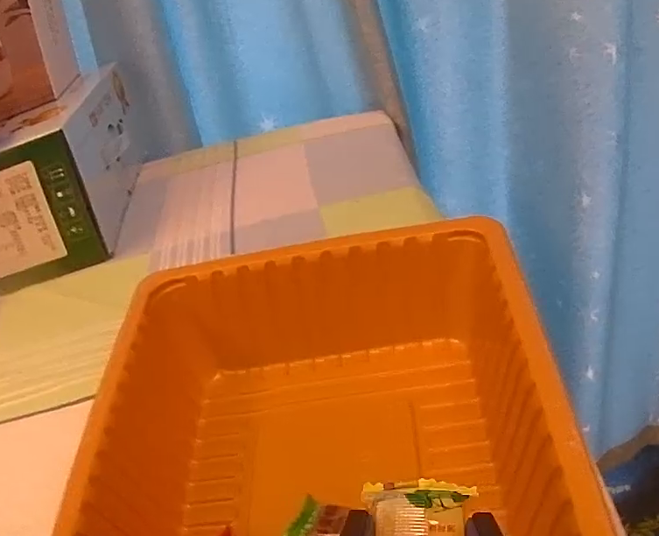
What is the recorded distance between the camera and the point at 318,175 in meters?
0.623

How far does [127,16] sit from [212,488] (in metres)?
0.590

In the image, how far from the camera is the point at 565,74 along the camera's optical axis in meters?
0.717

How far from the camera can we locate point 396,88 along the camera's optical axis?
0.725 metres

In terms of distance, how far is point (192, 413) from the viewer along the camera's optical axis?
14.59 inches

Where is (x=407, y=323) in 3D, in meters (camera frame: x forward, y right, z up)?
(0.387, 0.046, -0.033)

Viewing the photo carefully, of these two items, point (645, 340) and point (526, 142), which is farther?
point (645, 340)

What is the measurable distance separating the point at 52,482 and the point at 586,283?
0.727 meters

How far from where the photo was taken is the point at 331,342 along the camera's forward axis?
39.3 centimetres

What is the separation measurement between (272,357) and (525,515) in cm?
19.3

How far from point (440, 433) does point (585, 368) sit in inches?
27.46

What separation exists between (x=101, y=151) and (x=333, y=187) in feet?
0.746

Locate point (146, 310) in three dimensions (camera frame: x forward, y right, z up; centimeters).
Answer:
(36.9, -10.6, -2.2)

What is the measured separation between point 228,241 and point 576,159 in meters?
0.458

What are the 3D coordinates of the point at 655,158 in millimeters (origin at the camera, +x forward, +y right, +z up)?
(776, 417, 155)

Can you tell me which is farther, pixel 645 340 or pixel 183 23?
pixel 645 340

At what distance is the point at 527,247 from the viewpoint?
0.904 meters

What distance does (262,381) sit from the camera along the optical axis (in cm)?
39.0

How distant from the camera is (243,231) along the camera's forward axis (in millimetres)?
558

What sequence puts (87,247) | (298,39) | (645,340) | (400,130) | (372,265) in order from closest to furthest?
(372,265), (87,247), (400,130), (298,39), (645,340)

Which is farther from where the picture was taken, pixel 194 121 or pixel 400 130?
pixel 194 121

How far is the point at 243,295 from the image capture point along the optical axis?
0.387 m

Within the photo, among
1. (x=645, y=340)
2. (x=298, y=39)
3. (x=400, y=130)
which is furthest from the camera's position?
(x=645, y=340)
